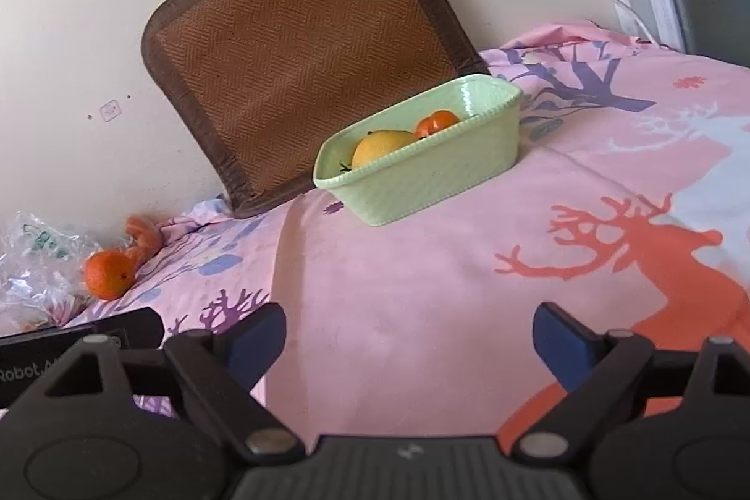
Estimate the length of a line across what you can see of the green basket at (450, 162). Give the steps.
Real span ≈ 15.1 cm
Opposite edges: (330, 191), (518, 108)
Span in the image = √((518 − 330)² + (191 − 108)²) = 206 px
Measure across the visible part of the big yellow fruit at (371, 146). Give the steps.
Real span ≈ 4.5 cm
Opposite edges: (353, 155), (405, 131)
Span in the image = √((405 − 353)² + (155 − 131)²) = 57 px
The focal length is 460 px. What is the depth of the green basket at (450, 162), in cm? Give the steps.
Depth = focal length × real span ÷ span in the image = 460 × 15.1 ÷ 206 = 33.7 cm
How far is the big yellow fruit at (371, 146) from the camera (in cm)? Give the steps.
Depth = focal length × real span ÷ span in the image = 460 × 4.5 ÷ 57 = 36.3 cm
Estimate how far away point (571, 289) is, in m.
0.214
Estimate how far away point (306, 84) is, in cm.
58.6
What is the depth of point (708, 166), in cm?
23.9
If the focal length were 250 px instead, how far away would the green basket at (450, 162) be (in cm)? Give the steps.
Depth = focal length × real span ÷ span in the image = 250 × 15.1 ÷ 206 = 18.3 cm
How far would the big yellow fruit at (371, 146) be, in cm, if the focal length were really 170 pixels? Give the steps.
Depth = focal length × real span ÷ span in the image = 170 × 4.5 ÷ 57 = 13.4 cm
